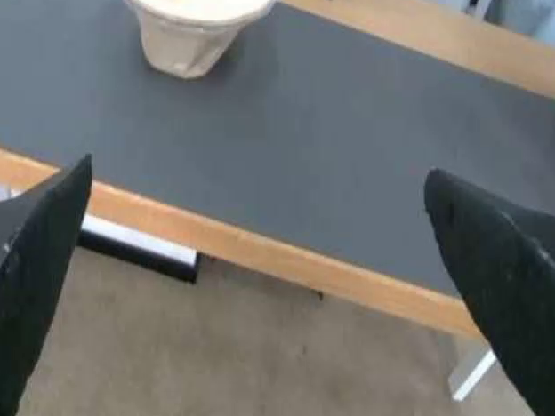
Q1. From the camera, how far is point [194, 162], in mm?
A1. 330 mm

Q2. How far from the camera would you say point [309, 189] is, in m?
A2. 0.357 m

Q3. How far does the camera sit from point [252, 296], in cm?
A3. 133.8 cm

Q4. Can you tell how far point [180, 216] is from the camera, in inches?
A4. 11.7 in

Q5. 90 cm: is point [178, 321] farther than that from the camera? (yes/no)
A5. yes

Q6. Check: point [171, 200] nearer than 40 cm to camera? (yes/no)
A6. yes

